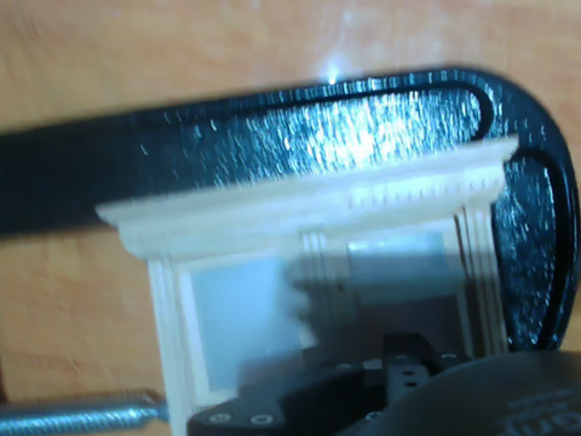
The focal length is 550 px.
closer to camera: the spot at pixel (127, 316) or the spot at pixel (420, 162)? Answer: the spot at pixel (420, 162)
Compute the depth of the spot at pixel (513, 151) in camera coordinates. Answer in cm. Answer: 21.8 centimeters
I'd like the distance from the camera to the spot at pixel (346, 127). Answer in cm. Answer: 22.5 centimeters
